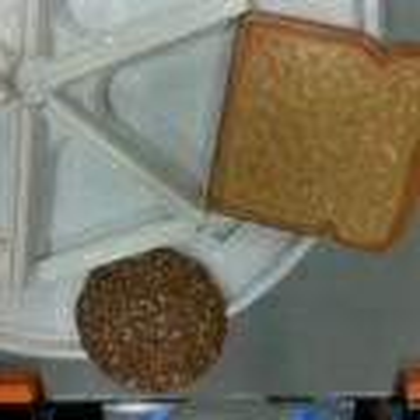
gripper opening for the dark-brown patty (cm)	7.1
true distance the bread slice at (316, 131) to the white divided round tray at (131, 96) (cm)	7.8
